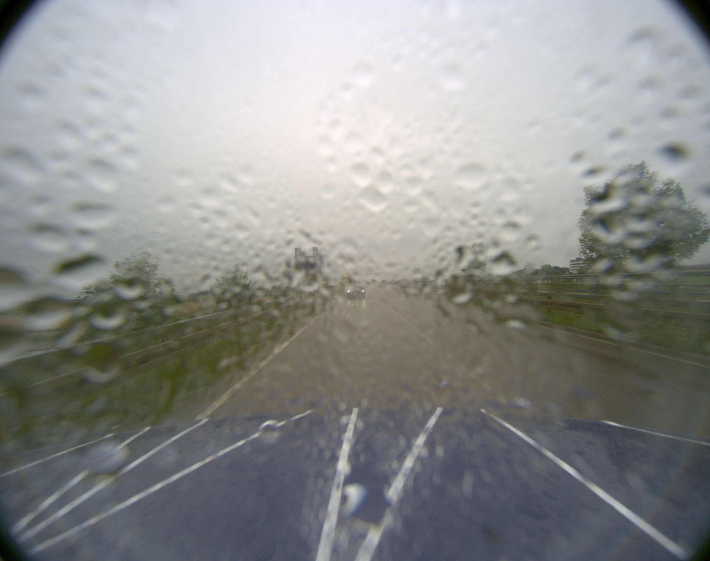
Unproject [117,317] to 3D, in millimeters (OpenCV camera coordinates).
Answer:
(-9092, 1312, 9499)

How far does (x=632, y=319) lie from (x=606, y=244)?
951 centimetres

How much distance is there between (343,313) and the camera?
1310cm

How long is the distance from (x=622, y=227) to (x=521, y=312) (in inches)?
292

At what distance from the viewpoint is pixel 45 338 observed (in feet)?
173

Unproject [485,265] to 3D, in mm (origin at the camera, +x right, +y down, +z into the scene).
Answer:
(15861, -2204, 30702)

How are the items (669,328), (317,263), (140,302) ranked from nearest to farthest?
(669,328) → (140,302) → (317,263)

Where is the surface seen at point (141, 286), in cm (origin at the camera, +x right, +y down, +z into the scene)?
(-840, 11, 973)

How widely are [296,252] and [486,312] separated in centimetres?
2018

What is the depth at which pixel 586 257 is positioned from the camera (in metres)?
13.3

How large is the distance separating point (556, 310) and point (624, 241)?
827 centimetres

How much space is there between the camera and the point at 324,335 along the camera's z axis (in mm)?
7831

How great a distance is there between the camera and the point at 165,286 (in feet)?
34.3

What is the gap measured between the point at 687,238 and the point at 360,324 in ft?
46.4

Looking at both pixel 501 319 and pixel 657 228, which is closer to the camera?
pixel 501 319

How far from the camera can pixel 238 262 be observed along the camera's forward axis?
1003 inches

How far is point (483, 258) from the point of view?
31.2 meters

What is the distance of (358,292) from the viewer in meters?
24.4

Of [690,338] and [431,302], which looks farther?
[431,302]

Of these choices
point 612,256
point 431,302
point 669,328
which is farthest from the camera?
point 431,302

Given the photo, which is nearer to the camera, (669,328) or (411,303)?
(669,328)

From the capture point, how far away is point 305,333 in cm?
838

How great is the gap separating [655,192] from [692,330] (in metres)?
11.1
